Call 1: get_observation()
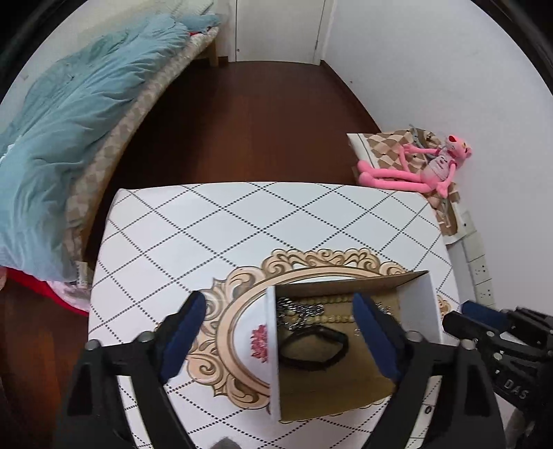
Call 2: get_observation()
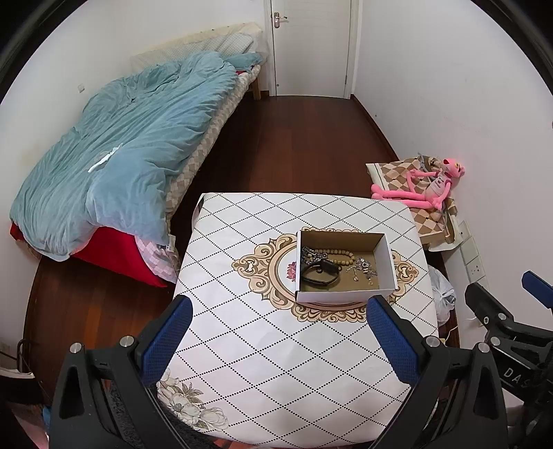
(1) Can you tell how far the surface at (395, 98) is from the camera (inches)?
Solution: 44 in
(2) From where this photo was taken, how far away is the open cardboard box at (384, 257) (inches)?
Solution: 15 in
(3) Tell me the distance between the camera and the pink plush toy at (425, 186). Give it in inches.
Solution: 33 in
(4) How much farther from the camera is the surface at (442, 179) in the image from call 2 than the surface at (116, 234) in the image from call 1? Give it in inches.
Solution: 18 in
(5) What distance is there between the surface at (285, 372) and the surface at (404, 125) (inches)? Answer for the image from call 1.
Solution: 45 in
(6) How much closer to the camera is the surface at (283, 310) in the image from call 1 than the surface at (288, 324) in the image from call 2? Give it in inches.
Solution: 6 in
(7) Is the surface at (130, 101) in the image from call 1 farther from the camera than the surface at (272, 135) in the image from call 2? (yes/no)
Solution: No
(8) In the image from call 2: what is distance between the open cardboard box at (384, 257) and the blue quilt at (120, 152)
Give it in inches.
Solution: 28 in
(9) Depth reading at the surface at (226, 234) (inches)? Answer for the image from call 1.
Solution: 11 in
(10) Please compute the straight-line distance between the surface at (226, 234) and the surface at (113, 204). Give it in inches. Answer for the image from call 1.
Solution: 9 in
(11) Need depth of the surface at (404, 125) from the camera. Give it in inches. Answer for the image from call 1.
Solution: 33 in
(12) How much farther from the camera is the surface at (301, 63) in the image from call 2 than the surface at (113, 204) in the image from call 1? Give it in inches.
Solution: 57 in
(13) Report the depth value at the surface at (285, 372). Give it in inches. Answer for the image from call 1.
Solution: 8 in
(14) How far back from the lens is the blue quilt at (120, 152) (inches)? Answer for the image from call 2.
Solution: 18 in
